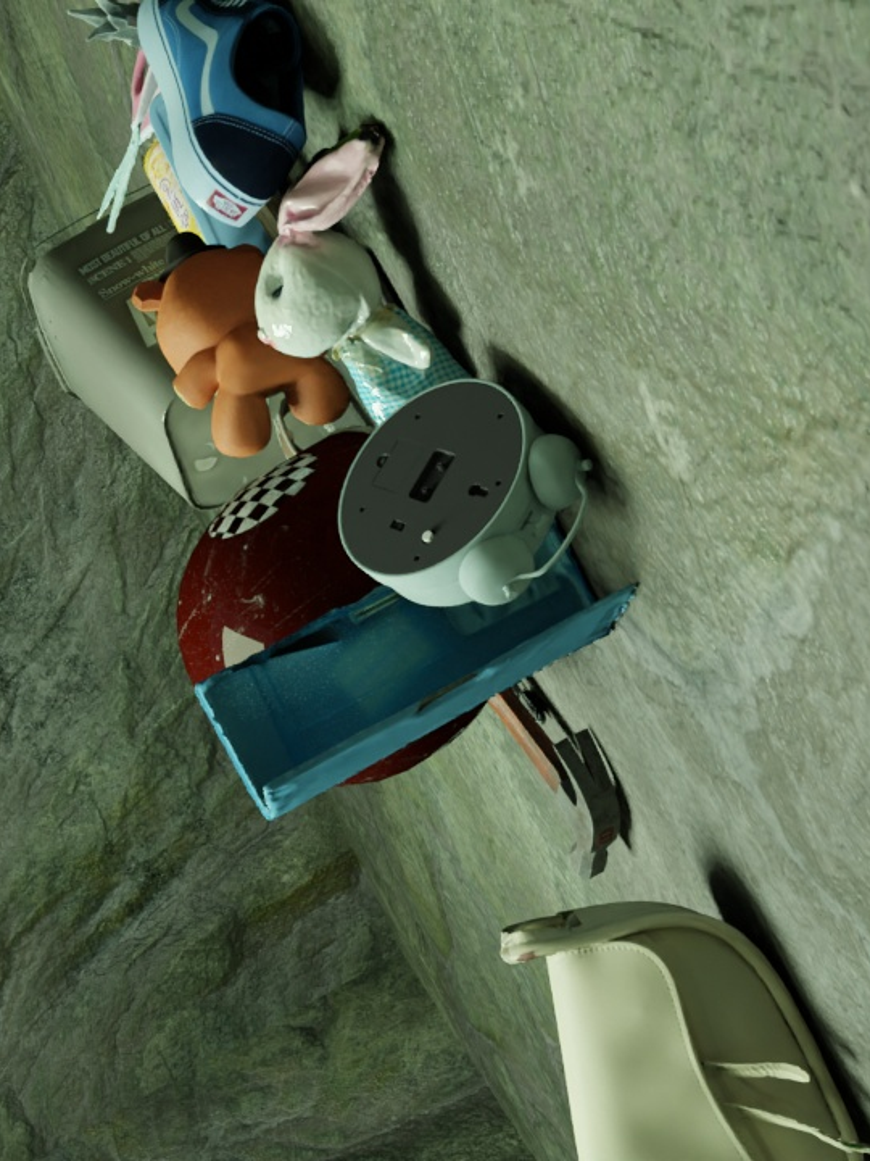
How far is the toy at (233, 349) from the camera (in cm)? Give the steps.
Edges: (184, 236), (307, 424)
Real size ≈ 15.3 cm
Size in pixels = √((307 - 184)² + (424 - 236)²) = 225 px
Focal length ≈ 1480 px
Distance = focal length × real size / size in pixels = 1480 × 15.3 / 225 = 100.6 cm
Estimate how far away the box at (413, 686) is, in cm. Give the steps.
Edges: (246, 792), (630, 586)
Real size ≈ 23.9 cm
Size in pixels = √((630 - 246)² + (792 - 586)²) = 436 px
Distance = focal length × real size / size in pixels = 1480 × 23.9 / 436 = 81.1 cm
